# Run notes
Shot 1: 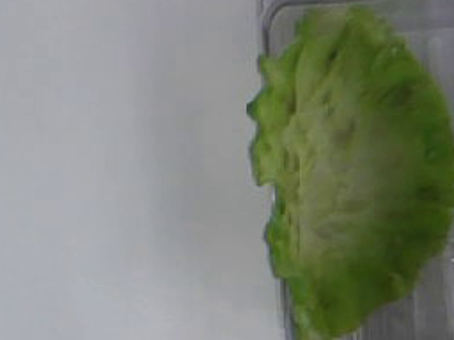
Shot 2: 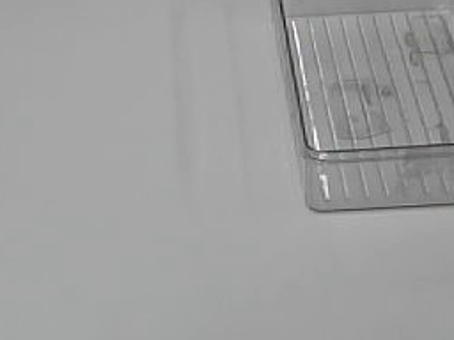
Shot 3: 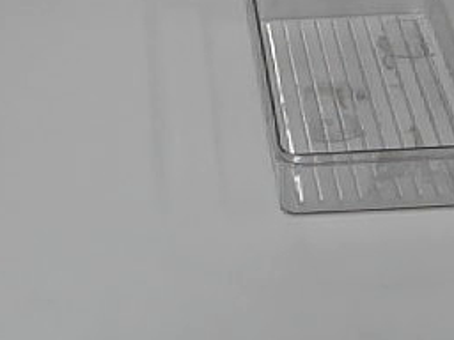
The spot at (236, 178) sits 49.7 cm from the camera.
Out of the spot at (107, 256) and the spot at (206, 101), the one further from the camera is the spot at (206, 101).
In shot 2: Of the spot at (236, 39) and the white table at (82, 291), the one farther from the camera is the spot at (236, 39).
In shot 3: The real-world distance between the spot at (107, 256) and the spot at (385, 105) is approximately 20.1 cm.
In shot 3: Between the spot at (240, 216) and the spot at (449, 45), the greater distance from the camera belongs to the spot at (449, 45).
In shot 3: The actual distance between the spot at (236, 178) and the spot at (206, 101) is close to 6.7 cm.
